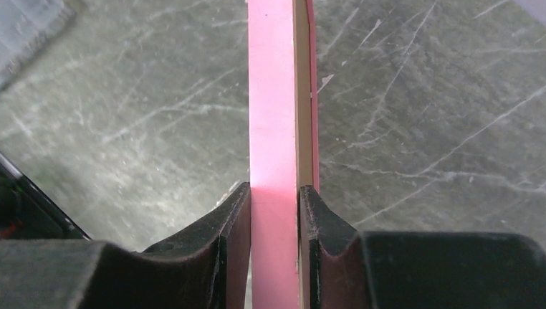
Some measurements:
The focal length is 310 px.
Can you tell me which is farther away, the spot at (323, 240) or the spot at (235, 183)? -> The spot at (235, 183)
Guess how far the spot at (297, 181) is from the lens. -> 13.4cm
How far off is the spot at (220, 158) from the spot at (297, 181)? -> 35.3cm
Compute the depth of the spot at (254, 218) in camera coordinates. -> 13.2cm
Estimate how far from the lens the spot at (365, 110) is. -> 46.2cm
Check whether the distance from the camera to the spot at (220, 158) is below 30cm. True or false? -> False
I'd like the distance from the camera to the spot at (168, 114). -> 48.5cm
